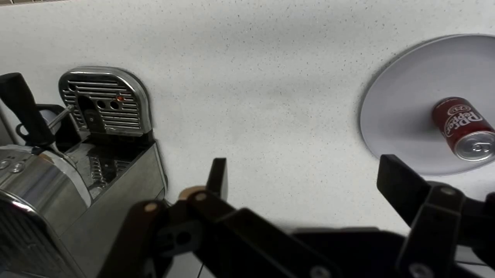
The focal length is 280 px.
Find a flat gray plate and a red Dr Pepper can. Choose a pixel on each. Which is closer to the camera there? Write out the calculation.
Flat gray plate: pixel (402, 116), depth ≈ 50.0 cm
Red Dr Pepper can: pixel (461, 127), depth ≈ 39.8 cm
Compare the depths: 39.8 < 50.0
Answer: red Dr Pepper can
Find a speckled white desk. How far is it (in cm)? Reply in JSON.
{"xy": [270, 107], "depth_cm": 55.0}
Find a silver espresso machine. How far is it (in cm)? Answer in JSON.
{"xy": [111, 209], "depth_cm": 54.2}
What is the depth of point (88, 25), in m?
0.54
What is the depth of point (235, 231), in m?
0.09
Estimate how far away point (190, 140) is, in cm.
64.2
